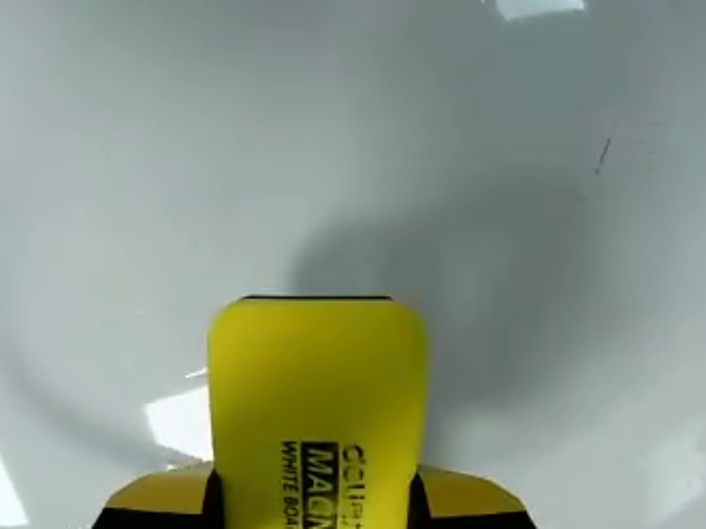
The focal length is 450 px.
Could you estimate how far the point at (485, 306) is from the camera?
about 15.5 cm
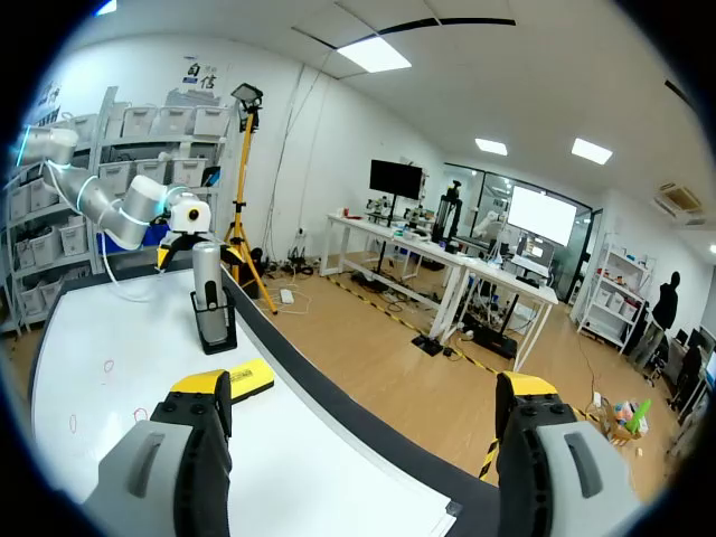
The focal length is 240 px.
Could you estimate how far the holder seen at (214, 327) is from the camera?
about 34.0 cm
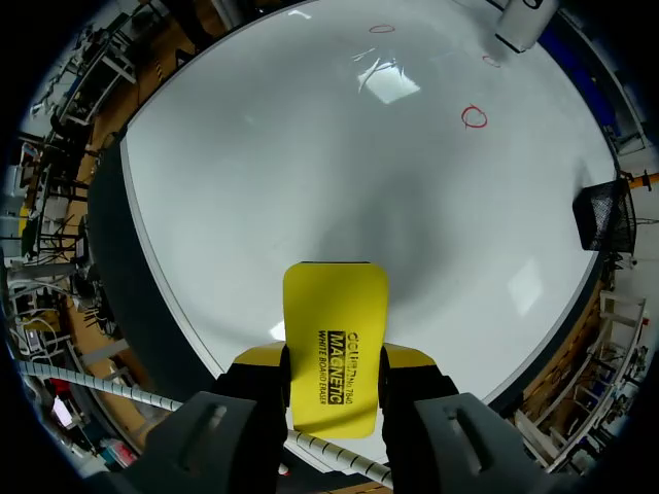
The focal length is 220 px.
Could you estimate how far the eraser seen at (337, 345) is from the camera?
about 9.1 cm
